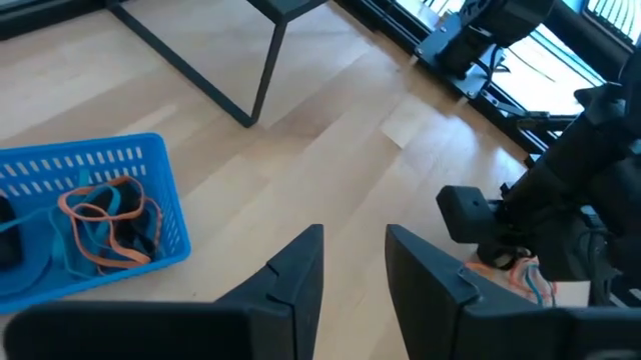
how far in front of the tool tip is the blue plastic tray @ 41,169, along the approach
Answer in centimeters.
13.9 centimeters

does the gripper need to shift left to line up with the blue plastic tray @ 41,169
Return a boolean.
True

